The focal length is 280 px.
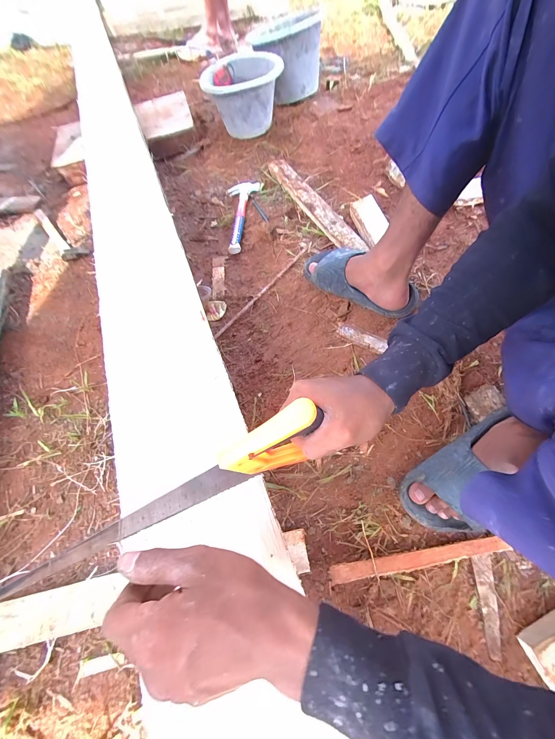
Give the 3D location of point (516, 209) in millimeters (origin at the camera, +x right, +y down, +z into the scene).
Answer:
(231, -155, 273)

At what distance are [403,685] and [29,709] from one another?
0.522 metres

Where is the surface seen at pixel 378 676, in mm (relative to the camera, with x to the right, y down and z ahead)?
(59, 178, 164)

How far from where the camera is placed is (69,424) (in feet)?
1.851

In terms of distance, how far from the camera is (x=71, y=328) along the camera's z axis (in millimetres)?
707

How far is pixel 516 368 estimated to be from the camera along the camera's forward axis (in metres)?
0.335

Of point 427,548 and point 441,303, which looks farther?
point 427,548

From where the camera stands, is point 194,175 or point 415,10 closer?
point 194,175

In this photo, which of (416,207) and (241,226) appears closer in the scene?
(416,207)

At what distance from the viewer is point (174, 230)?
576mm

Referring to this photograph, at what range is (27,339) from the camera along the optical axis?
2.284 ft

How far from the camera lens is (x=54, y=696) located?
1.245ft

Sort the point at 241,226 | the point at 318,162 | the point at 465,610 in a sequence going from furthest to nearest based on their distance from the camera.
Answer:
the point at 318,162
the point at 241,226
the point at 465,610

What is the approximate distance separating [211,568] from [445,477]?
37.1 cm

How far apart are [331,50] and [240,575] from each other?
2.291 meters

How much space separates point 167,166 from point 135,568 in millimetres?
1161

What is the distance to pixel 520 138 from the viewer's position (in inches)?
13.34

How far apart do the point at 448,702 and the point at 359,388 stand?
0.649 ft

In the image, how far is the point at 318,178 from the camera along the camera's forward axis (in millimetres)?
876

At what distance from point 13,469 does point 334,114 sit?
4.614ft

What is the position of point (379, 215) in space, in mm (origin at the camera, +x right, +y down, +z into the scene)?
(253, -381, 703)

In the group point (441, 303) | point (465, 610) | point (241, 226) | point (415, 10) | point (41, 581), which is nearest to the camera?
point (441, 303)

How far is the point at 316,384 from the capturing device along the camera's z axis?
26.5cm
